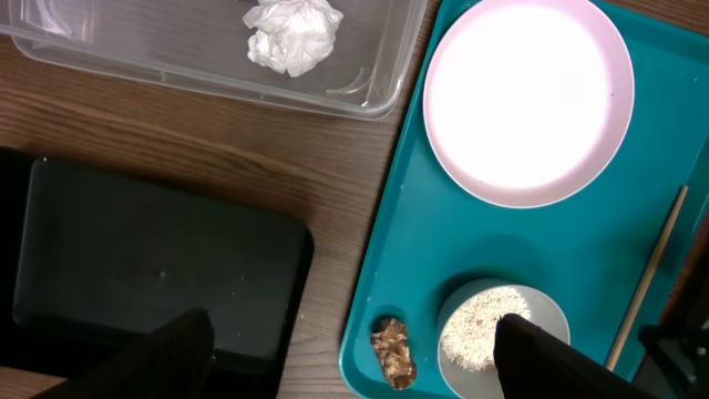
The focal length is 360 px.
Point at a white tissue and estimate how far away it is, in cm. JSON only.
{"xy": [291, 43], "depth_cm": 27.7}
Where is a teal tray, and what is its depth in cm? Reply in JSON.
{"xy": [569, 248], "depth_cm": 35.5}
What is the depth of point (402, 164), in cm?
33.1
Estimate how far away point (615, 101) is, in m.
0.322
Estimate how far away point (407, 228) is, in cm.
34.4
